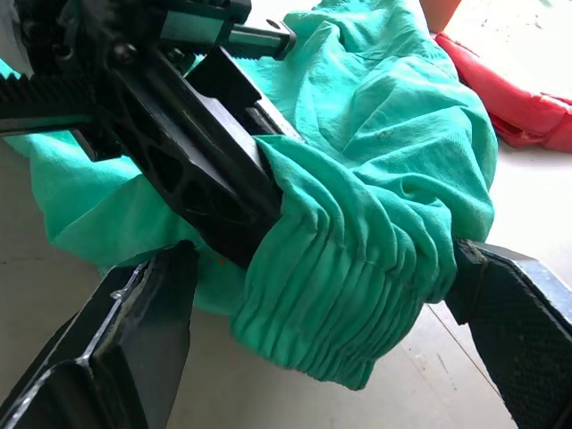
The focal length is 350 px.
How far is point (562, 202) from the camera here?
281 mm

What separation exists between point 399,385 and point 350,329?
3.62 inches

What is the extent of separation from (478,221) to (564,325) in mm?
46

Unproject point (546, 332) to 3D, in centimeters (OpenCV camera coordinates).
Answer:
(4.7, 2.1, 6.1)

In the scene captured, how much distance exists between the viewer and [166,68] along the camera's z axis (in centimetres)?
8.6

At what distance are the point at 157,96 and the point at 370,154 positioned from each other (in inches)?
2.97

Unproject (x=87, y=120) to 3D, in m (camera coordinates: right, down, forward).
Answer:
(-0.055, -0.026, 0.095)

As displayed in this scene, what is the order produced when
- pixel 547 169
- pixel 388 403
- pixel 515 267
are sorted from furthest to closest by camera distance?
pixel 547 169
pixel 388 403
pixel 515 267

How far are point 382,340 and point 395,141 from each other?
0.233ft

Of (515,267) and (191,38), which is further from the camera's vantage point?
(191,38)

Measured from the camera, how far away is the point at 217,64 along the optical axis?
10.8 cm

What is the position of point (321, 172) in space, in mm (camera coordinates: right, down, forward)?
(8, -9, 76)

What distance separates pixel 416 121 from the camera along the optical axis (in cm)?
12.1

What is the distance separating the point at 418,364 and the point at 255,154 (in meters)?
0.136

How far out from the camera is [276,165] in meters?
0.074

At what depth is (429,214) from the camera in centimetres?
8.7

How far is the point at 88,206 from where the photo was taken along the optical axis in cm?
11.8

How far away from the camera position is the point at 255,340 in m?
0.086

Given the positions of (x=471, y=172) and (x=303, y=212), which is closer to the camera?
(x=303, y=212)

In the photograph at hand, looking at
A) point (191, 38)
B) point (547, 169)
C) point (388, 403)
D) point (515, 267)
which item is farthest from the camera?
point (547, 169)

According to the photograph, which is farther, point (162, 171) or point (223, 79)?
point (223, 79)

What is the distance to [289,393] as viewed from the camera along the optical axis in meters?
0.140

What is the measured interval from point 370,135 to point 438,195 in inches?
1.60
